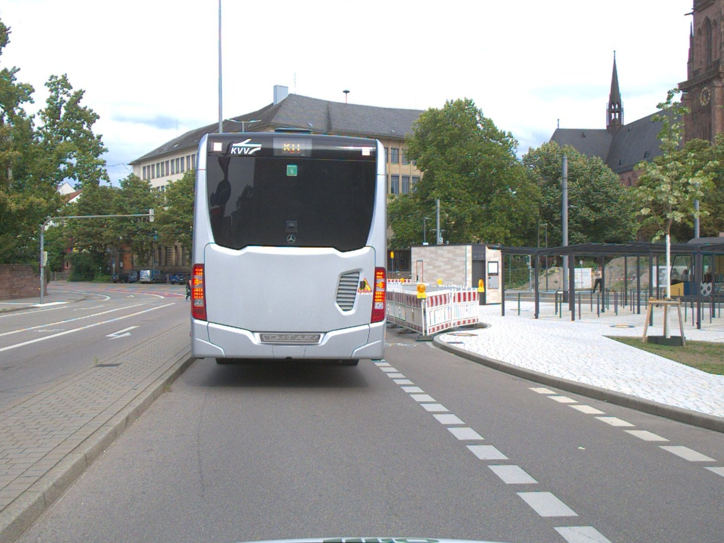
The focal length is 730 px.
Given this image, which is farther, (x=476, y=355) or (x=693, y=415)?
(x=476, y=355)

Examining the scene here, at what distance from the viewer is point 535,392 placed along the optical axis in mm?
9711

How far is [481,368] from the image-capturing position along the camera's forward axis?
12.2m

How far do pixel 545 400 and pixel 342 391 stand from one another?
2.56 metres

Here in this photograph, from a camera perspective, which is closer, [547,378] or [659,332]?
[547,378]

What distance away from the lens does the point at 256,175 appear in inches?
359

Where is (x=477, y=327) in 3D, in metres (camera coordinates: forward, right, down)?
(20.81, 3.26, 1.52)

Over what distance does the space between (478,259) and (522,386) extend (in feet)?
84.8

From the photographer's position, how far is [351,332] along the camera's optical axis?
9.19 meters

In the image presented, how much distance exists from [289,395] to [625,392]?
13.6ft

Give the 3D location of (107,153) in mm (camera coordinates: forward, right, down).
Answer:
(53267, -18786, -8268)

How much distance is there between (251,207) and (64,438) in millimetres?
3844

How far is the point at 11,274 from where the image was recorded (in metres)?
50.2

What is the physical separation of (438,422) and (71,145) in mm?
47589

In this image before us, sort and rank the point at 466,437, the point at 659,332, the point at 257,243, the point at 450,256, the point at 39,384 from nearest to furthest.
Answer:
the point at 466,437 < the point at 257,243 < the point at 39,384 < the point at 659,332 < the point at 450,256

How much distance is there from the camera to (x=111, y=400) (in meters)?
7.89

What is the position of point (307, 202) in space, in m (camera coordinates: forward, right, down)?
(9.13, -0.69, -0.83)

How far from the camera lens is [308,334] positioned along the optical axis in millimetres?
9169

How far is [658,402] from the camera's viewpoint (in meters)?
8.51

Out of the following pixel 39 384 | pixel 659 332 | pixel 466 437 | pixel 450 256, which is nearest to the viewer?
pixel 466 437

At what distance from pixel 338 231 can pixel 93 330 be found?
14.6 m

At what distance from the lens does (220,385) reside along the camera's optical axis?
9.77 meters

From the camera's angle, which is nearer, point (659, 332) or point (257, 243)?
point (257, 243)
